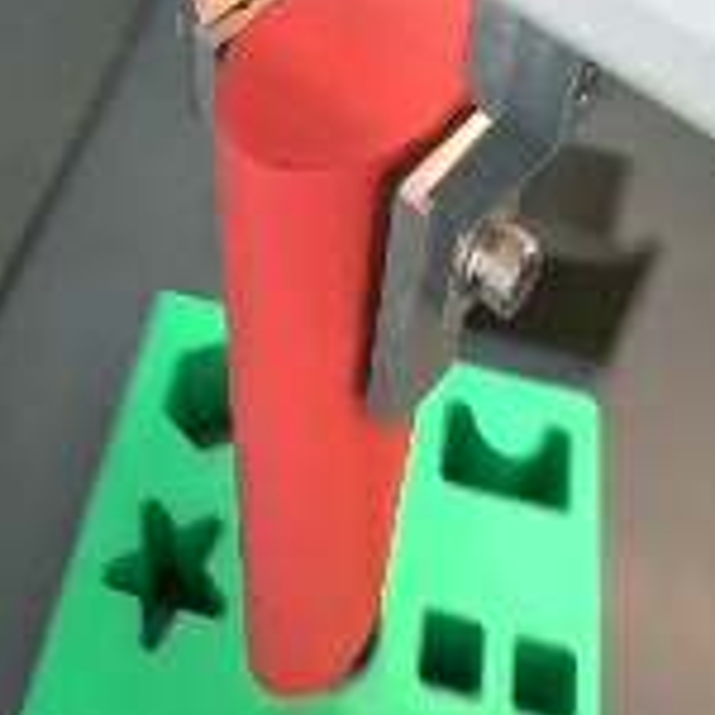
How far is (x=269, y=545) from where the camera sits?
187mm

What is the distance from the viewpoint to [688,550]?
404mm

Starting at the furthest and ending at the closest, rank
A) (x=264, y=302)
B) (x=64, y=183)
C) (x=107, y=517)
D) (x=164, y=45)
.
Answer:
(x=164, y=45) → (x=64, y=183) → (x=107, y=517) → (x=264, y=302)

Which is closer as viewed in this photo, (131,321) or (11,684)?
(11,684)

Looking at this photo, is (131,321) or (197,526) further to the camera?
(131,321)

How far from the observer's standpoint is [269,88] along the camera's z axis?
0.129m

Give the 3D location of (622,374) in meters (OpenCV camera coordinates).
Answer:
(0.154, 0.008, 0.458)

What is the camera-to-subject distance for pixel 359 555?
0.192m

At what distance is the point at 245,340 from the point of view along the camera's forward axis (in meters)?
0.147

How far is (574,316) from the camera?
0.443m

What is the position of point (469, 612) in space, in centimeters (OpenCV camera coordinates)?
(4.8, 8.3, 32.2)

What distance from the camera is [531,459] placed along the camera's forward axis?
370 millimetres

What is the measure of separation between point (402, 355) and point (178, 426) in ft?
0.895

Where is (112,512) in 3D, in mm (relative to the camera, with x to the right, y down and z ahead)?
(-111, 53, 327)

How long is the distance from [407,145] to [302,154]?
0.055ft

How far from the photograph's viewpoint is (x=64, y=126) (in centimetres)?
50.9

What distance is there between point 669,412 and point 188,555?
283 millimetres

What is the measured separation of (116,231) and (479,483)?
0.262 metres

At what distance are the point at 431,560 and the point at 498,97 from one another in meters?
0.239

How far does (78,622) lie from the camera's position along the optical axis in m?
0.300

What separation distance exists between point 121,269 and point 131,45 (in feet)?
0.587

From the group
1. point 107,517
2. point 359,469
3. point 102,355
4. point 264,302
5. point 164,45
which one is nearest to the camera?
point 264,302
